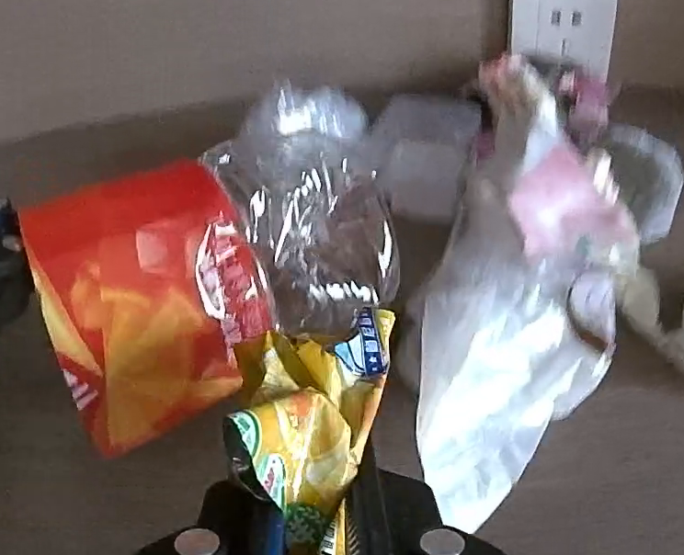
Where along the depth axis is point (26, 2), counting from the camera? 34.7 centimetres
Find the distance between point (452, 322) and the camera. 18.3 centimetres
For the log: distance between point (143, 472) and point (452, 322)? 12.6 centimetres
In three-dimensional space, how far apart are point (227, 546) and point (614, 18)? 43.0 centimetres
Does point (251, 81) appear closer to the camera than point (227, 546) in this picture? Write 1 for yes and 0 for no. 0
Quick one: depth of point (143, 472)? 19.5 centimetres
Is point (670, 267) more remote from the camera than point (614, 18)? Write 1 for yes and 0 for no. 0
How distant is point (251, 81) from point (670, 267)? 31.9 centimetres
